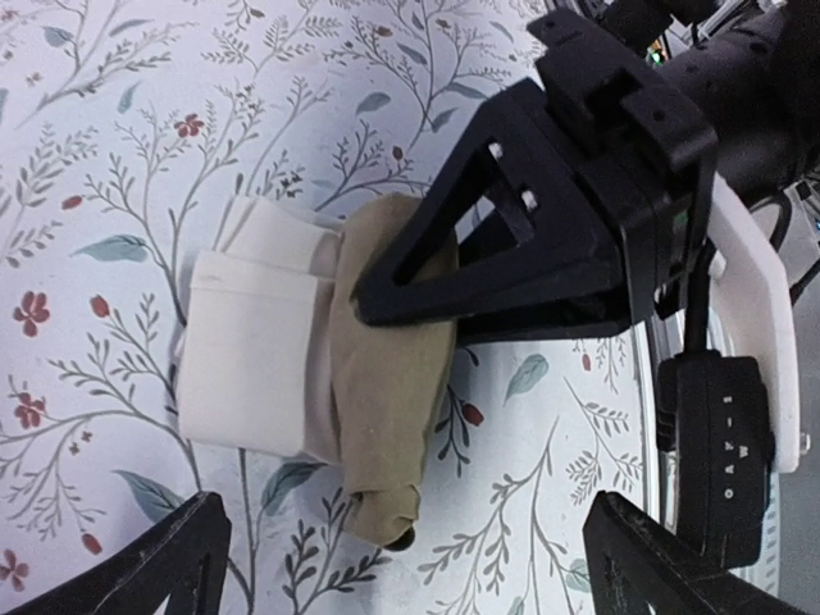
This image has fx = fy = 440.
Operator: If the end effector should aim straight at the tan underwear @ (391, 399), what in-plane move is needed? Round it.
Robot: Slide 0 cm left and 1 cm up.
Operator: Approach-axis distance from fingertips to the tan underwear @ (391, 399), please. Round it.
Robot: I'd say 4 cm.
